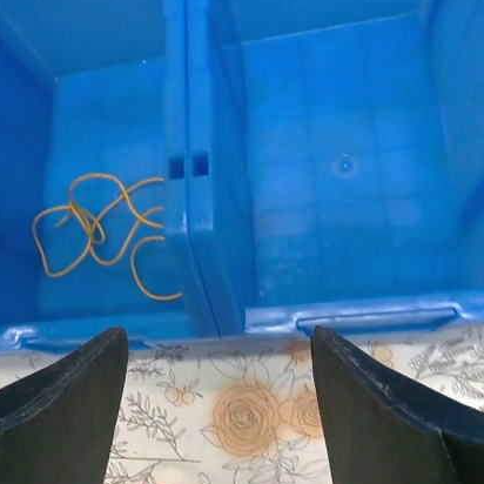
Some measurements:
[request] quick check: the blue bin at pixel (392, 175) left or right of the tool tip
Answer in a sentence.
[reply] The lateral correction needed for the blue bin at pixel (392, 175) is to the right.
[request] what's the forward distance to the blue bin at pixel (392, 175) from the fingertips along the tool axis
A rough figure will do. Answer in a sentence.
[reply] The fingertips would come level with the blue bin at pixel (392, 175) after a forward move of 6 inches.
